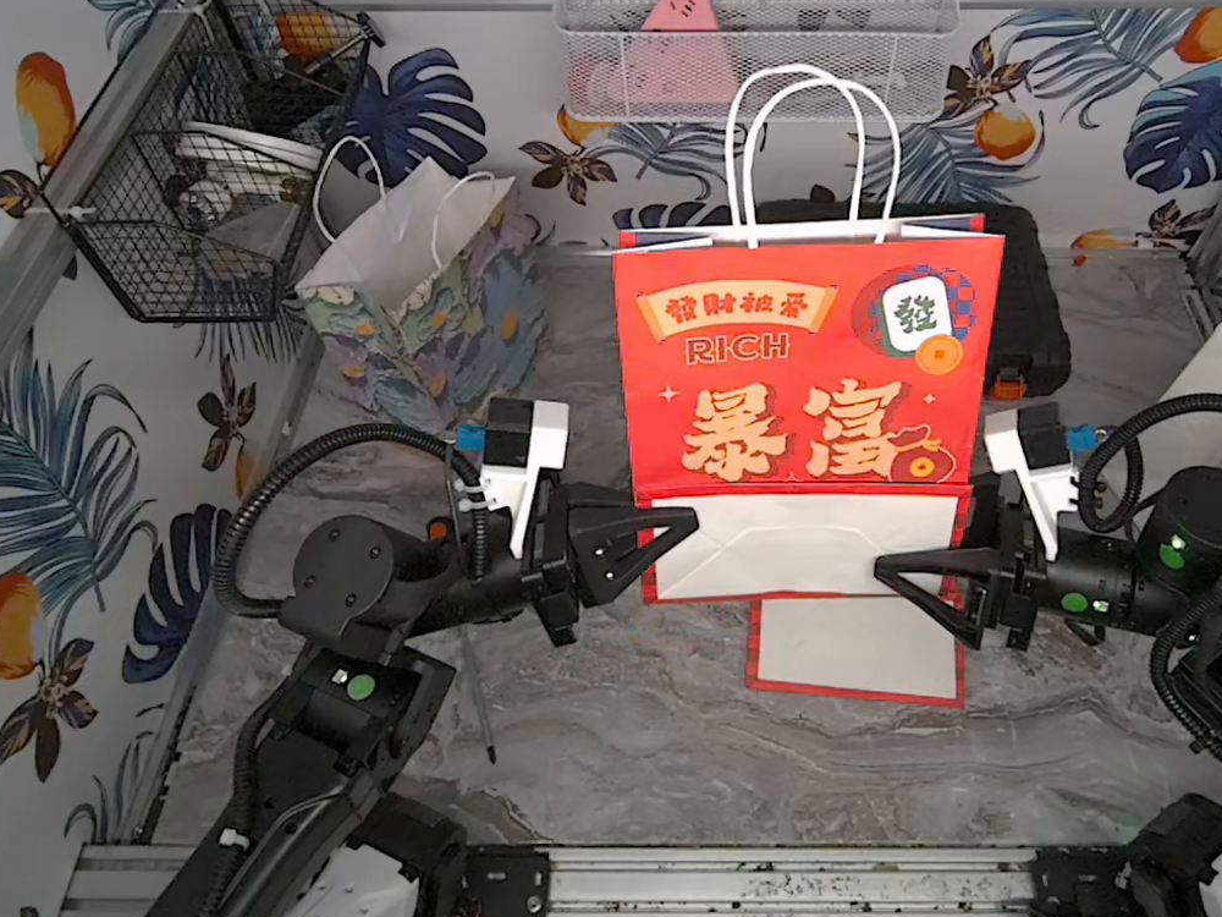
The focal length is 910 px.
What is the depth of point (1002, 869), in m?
0.788
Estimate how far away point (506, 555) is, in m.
0.541
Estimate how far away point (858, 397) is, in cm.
53.7
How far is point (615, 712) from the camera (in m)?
0.865
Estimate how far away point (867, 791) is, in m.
0.821
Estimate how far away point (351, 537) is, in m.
0.497
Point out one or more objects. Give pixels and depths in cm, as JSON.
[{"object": "orange handled screwdriver", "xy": [468, 646], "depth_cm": 90.6}]
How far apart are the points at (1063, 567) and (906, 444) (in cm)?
13.1
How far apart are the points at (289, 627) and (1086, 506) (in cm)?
47.1
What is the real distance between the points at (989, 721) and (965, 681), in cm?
4.1
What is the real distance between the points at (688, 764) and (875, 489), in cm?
41.7
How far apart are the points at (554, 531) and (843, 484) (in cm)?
17.8
